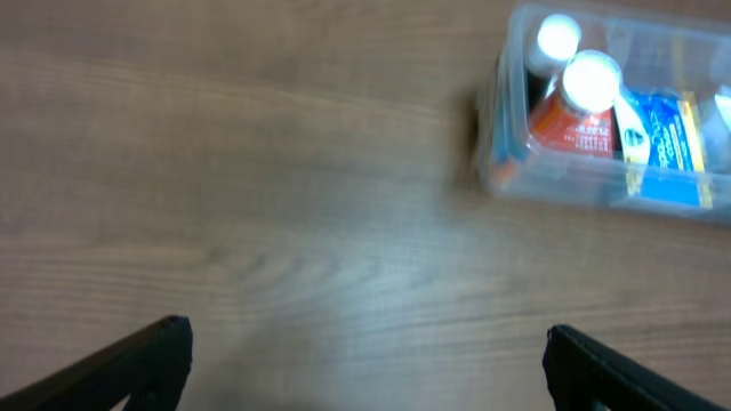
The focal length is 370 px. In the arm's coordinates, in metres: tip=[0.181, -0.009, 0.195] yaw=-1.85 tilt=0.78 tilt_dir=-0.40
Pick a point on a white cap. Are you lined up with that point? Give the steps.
White cap: at (592, 73)
Going straight down, the gripper lands at: (335, 331)
Gap right in the picture ≈ 0.143 m
Gap up in the picture ≈ 0.146 m
Picture right, in the arm's axes = (cos(yaw), sin(yaw)) = (cos(-1.85), sin(-1.85)) = (-0.276, -0.961)
Picture up, in the arm's axes = (-sin(yaw), cos(yaw)) = (0.961, -0.276)
Move = gap right * picture right + gap up * picture up = 0.143 * (-0.276, -0.961) + 0.146 * (0.961, -0.276) = (0.101, -0.178) m
Target = tip + move = (0.181, -0.009) + (0.101, -0.178) = (0.282, -0.187) m
Length of the move = sqrt(0.101^2 + (-0.178)^2) = 0.205 m
Lined up (within 0.02 m)? 0.205 >= 0.02, so no
